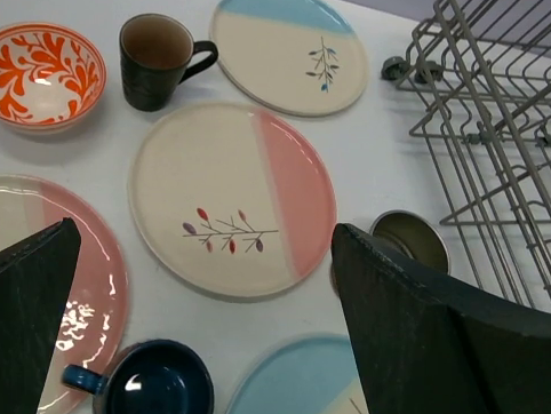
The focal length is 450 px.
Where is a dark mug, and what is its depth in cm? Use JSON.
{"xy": [158, 48], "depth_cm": 44.9}
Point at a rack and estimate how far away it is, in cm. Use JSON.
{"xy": [526, 34], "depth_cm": 59.3}
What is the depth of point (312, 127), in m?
0.516
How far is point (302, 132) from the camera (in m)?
0.510
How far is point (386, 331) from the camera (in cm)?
10.2
